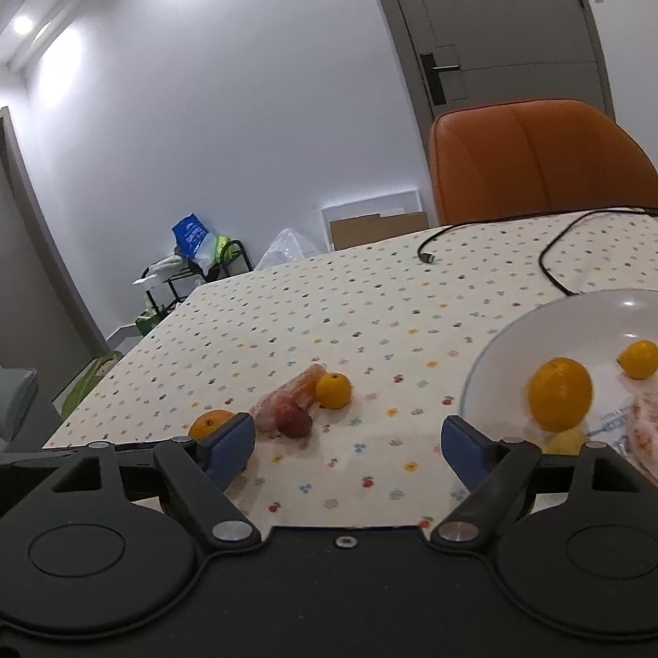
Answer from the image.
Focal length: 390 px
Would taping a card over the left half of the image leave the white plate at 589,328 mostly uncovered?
yes
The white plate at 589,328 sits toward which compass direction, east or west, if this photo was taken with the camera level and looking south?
west
